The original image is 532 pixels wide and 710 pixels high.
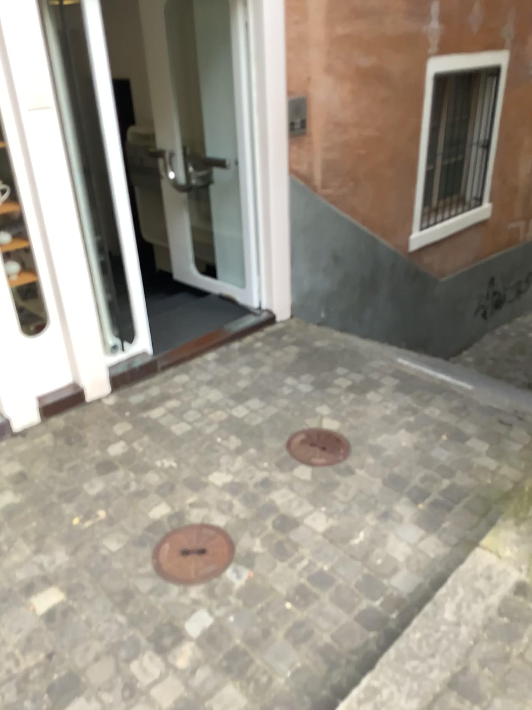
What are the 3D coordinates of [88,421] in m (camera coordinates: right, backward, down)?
(-0.92, -3.01, 0.39)

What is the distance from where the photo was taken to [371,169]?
4320mm

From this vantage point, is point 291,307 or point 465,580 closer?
point 465,580

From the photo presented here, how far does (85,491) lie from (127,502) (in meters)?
0.21

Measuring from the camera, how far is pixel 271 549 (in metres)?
2.19

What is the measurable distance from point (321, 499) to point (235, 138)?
7.74ft

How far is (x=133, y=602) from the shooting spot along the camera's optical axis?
197 centimetres

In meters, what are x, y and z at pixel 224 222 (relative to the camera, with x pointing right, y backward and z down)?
(-0.29, -4.12, -0.89)

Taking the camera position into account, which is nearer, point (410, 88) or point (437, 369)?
point (437, 369)

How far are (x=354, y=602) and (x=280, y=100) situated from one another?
276 cm

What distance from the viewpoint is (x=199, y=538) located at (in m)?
2.24

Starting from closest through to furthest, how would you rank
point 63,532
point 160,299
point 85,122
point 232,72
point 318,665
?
point 318,665 → point 63,532 → point 85,122 → point 232,72 → point 160,299

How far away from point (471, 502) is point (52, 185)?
2.30 meters

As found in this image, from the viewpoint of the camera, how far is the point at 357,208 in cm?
434

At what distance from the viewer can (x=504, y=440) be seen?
2.81 metres

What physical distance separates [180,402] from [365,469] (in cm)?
110

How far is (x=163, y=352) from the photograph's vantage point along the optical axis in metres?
3.60

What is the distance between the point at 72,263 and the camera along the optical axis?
9.20 ft

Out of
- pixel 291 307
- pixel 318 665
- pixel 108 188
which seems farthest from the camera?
pixel 291 307

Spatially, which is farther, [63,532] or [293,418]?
[293,418]

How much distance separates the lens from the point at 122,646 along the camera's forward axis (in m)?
1.81

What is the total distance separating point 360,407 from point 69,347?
1.55m

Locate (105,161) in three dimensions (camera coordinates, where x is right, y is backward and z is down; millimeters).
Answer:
(-805, -2924, -940)
